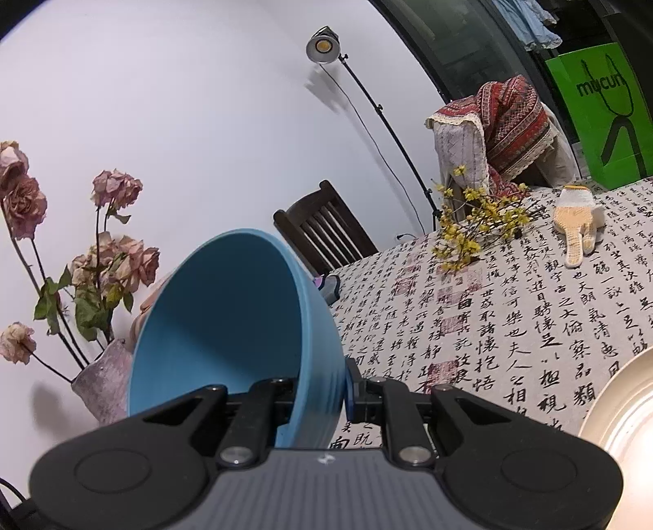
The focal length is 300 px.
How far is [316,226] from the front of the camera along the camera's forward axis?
44.58 inches

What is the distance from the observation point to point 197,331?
18.5cm

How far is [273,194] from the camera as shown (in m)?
1.057

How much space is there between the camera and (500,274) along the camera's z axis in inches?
16.37

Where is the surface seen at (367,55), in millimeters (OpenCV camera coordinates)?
(247, -1472, 1429)

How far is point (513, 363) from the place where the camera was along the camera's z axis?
0.903 ft

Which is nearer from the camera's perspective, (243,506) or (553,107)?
(243,506)

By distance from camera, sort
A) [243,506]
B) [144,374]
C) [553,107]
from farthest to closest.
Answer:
[553,107]
[144,374]
[243,506]

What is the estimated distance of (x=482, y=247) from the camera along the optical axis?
0.515 meters

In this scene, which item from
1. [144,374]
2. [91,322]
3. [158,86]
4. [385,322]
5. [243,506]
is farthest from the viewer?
[158,86]

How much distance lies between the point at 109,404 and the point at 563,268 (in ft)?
2.269

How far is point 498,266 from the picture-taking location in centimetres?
43.7

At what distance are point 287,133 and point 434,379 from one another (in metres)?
1.264

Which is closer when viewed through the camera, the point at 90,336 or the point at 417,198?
the point at 90,336

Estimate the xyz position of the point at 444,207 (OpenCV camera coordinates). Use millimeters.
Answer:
(266, -198, 638)

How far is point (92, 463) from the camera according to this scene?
1.64 inches

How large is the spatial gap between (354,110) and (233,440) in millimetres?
2055

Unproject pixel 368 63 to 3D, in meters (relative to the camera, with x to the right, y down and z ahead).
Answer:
(0.253, -1.410, 1.451)

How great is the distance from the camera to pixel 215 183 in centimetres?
86.6

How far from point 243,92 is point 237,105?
4.59 inches

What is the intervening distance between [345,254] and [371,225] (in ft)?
1.373

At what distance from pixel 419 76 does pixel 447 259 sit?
161.4 centimetres

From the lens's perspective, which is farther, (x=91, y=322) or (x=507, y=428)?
(x=91, y=322)
